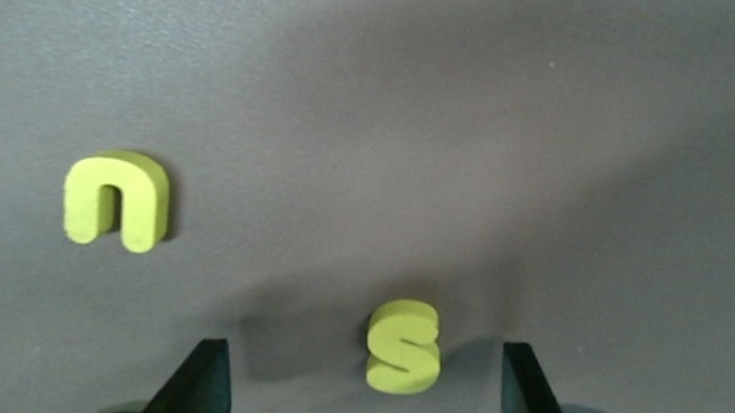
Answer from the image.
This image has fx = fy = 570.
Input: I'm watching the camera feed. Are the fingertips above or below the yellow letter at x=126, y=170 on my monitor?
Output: Below.
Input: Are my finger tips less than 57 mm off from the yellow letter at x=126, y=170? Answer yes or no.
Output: No.
